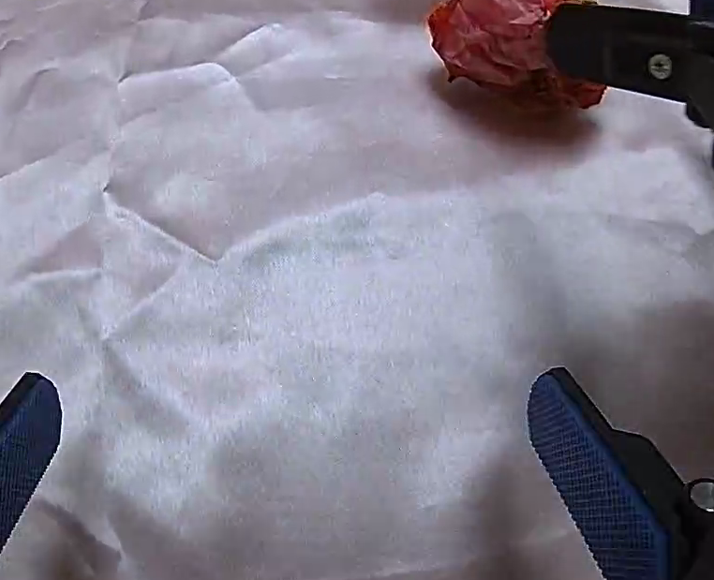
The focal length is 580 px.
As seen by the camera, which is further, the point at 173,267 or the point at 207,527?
the point at 173,267

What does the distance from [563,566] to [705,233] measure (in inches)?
5.21

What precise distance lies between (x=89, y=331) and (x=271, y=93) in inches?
3.83

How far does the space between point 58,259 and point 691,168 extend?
23.4 centimetres

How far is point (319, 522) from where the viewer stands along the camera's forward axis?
5.54 inches

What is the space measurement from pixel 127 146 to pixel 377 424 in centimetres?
11.3

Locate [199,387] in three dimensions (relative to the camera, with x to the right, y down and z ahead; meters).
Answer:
(-0.041, 0.026, 0.148)

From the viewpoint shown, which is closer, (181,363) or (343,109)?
(181,363)

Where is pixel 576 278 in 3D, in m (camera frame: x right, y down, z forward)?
(0.071, -0.002, 0.177)

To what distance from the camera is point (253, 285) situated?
0.160 m

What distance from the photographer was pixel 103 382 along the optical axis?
0.469 ft

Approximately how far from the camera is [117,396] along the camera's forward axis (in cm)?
14.2

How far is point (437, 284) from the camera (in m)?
0.169

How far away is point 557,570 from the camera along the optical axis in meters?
0.144

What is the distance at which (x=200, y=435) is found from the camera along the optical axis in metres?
0.143

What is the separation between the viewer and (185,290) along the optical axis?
6.13 inches

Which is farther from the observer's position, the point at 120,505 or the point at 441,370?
the point at 441,370
